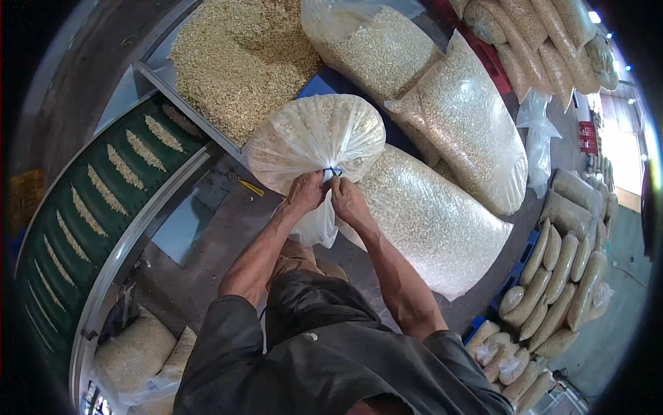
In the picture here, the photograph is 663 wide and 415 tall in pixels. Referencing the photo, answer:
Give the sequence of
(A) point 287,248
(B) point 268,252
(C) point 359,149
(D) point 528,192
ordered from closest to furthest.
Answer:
1. (B) point 268,252
2. (C) point 359,149
3. (A) point 287,248
4. (D) point 528,192

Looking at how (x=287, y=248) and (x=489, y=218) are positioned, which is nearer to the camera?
(x=287, y=248)

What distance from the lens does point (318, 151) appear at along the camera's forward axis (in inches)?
19.89

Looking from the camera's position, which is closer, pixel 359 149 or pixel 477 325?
pixel 359 149

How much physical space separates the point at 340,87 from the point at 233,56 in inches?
32.91

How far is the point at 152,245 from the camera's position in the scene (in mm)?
1071

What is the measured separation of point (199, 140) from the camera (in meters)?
1.181

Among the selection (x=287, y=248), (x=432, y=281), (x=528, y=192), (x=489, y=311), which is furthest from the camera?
(x=489, y=311)

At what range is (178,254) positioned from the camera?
1.183m

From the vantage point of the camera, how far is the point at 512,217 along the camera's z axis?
1.638m

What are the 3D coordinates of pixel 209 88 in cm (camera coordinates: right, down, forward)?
(-68.4, -66.0, 88.5)

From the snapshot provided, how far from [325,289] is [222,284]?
267 mm

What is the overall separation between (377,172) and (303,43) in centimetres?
94.4

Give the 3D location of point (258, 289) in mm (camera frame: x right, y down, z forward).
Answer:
(-145, 156, 374)

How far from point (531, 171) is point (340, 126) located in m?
2.358

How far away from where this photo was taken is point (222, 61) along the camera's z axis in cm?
101.4

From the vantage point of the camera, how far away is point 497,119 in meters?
0.693

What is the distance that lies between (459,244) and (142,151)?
69.61 inches

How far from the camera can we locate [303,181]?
1.560ft

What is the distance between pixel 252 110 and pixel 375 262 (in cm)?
101.5

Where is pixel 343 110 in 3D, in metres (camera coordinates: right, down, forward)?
(0.027, -0.275, 0.554)

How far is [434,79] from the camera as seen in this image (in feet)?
2.160
